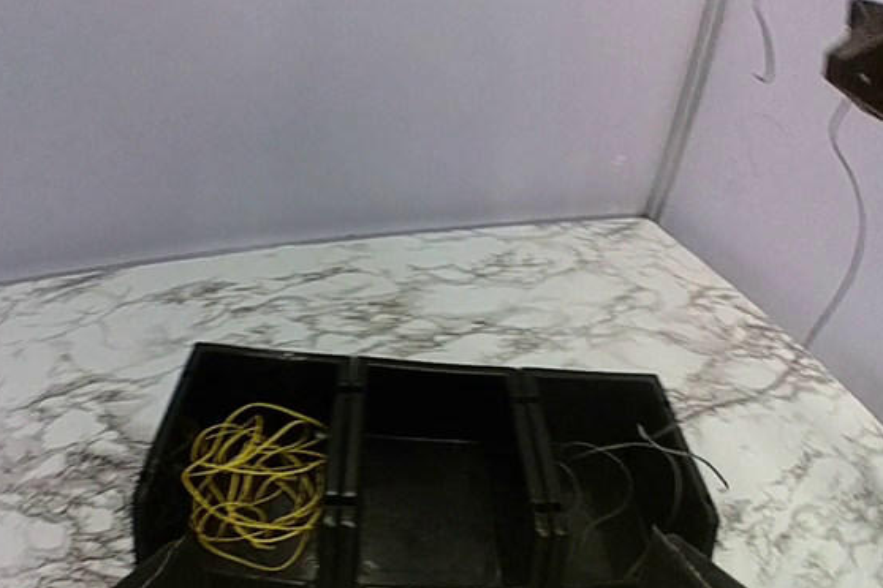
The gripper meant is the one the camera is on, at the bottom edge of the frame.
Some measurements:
tcp to the yellow coil at <255, 482> along the approach axis, how far
(A) 87.0 cm (B) 8.6 cm (C) 40.2 cm (D) 18.6 cm
D
how much left or right till im lined up with the yellow coil at <255, 482>
(A) left by 10.9 cm (B) right by 10.9 cm
A
Looking down the gripper's axis, how far ahead of the tips is the black tray at <451, 522>?
(A) 11.3 cm (B) 35.3 cm (C) 20.0 cm
C
